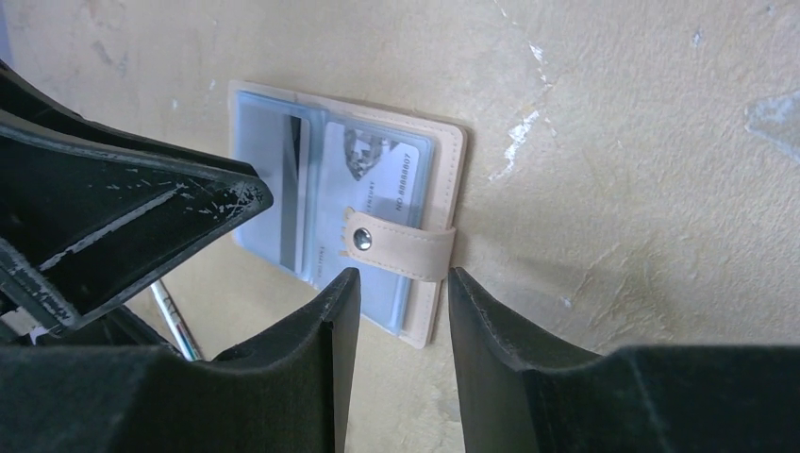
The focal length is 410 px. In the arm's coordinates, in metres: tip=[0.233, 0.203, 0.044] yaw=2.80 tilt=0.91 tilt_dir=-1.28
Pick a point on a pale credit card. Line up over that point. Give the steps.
Pale credit card: pixel (368, 174)
Going straight down, the gripper lands at: (428, 265)
Error right in the picture ≈ -0.041 m
Error up in the picture ≈ 0.034 m
Picture right, in the arm's axes = (cos(yaw), sin(yaw)) = (cos(2.80), sin(2.80)) = (-0.942, 0.335)
Picture up, in the arm's axes = (-sin(yaw), cos(yaw)) = (-0.335, -0.942)
Move = error right × picture right + error up × picture up = -0.041 × (-0.942, 0.335) + 0.034 × (-0.335, -0.942) = (0.027, -0.046) m
New position = tip + move = (0.233, 0.203) + (0.027, -0.046) = (0.260, 0.157) m
Distance to move = √(0.027² + (-0.046)²) = 0.053 m
Lined up already (within 0.02 m)? 0.053 ≥ 0.02, so no
